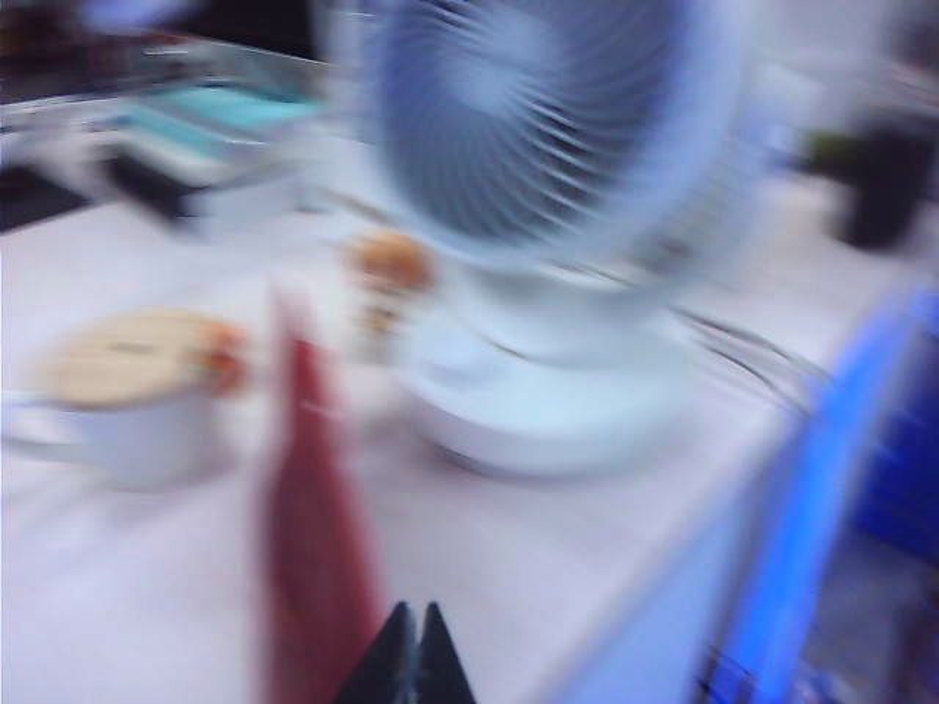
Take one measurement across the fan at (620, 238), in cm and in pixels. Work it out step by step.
Physical size: about 18.1 cm
Edge pixels: (420, 238), (734, 238)
Apparent size = 734 - 420 = 314 px
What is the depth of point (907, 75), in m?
0.758
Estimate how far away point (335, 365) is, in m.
0.528
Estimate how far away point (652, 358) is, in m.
0.435
